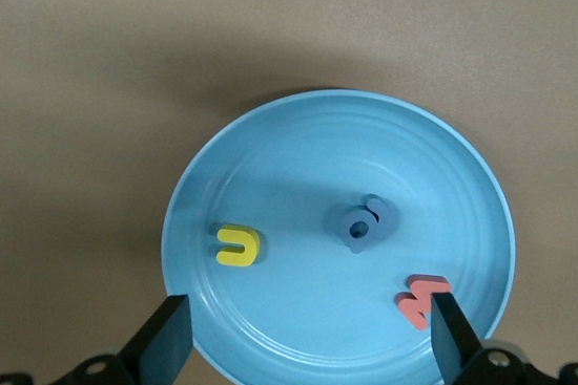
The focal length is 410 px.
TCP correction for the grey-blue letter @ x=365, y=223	right 2.7 cm, then up 0.8 cm
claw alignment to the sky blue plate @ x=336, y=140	right 1.1 cm, then up 5.8 cm
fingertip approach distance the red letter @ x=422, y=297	7.9 cm
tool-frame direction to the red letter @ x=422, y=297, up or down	down
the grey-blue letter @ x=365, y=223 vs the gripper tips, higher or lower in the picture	higher
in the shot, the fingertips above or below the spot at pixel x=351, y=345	above
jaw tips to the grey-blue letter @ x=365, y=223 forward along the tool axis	7.7 cm
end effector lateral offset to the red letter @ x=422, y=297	right 6.3 cm
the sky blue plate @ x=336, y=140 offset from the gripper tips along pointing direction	7.3 cm
